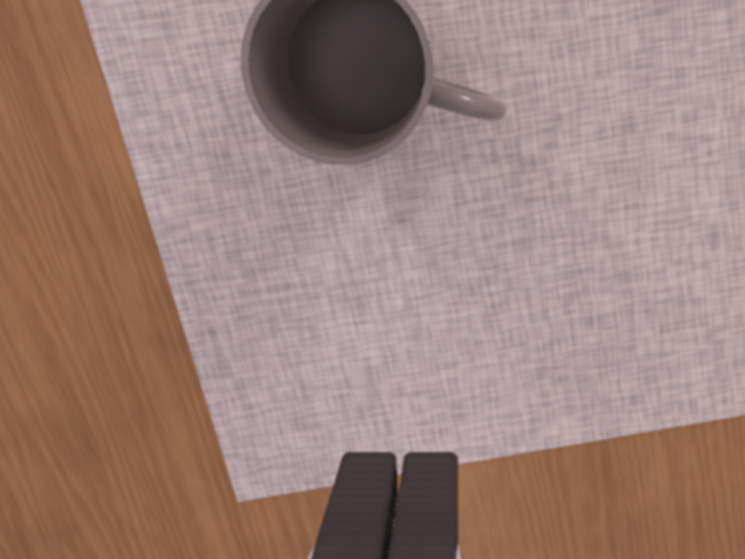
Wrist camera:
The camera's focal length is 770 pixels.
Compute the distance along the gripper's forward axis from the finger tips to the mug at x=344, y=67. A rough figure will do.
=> about 293 mm
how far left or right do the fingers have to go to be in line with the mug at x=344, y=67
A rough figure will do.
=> left: 48 mm
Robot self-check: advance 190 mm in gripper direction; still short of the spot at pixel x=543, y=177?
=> yes
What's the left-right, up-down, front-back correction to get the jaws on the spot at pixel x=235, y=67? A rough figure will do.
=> left: 104 mm, up: 70 mm, forward: 295 mm
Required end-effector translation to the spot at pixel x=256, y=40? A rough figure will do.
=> left: 72 mm, up: 80 mm, forward: 213 mm
